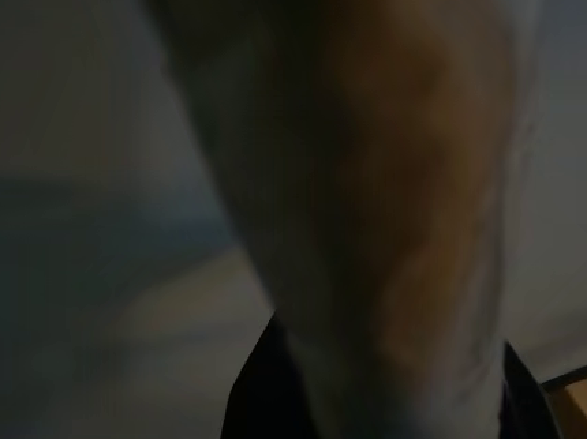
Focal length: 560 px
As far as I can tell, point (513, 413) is 66 millimeters from the camera.
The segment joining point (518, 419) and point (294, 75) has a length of 50 millimeters.
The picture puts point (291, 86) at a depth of 69 millimeters.
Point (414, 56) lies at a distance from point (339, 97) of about 10 millimeters.
